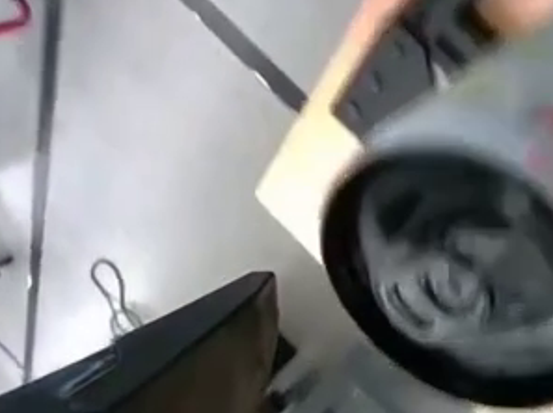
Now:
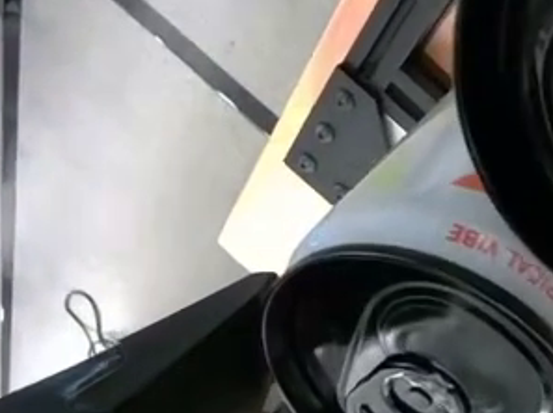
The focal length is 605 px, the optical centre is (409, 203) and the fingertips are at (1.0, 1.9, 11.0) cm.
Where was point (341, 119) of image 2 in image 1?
[389, 68]
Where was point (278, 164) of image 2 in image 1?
[323, 115]
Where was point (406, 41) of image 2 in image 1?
out of view
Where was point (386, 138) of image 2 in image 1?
[432, 85]
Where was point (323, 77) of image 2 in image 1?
[374, 29]
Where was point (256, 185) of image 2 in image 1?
[296, 139]
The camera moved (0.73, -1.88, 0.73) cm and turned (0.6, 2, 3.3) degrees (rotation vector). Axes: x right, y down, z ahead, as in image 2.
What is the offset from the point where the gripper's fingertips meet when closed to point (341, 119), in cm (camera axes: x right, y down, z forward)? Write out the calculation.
In image 1: (389, 68)
Lens distortion: small
Without the rotation = (389, 68) rotated by (-0.6, -2, -3.3) degrees = (360, 76)
Disparity in y = 76 - 119 = -43 px
Pixels from centre = 76 - 203 = -127 px
Depth = (focal length * move down - pixels from centre * move ahead) / disparity = (605 * (-1.88) - (-127) * 0.73) / (-43) = (-1137.4 - (-92.71)) / (-43) = -1044.69 / (-43) = 24.3 cm
Right of the camera = (x - centre x) * depth / focal length = (341 - 409) * 24.3 / 605 = -2.7 cm
Down from the camera = (y - centre y) * depth / focal length = (119 - 203) * 24.3 / 605 = -3.4 cm
Offset = (right, down, depth) - fingertips = (-2.7, -3.4, 24.3) - (1.0, 1.9, 11.0) = (-3.7, -5.3, 13.3) cm
Between the fingers? no
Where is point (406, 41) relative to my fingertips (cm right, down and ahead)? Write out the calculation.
In image 1: out of view, so can't triangulate
Estimated depth ≈ 21.9 cm
Right of the camera = (x - centre x) * depth / focal length = (406 - 409) * 21.9 / 605 = -0.1 cm
Down from the camera = (y - centre y) * depth / focal length = (41 - 203) * 21.9 / 605 = -5.9 cm
Offset = (right, down, depth) - fingertips = (-0.1, -5.9, 21.9) - (1.0, 1.9, 11.0) = (-1.1, -7.8, 10.9) cm
Between the fingers? no
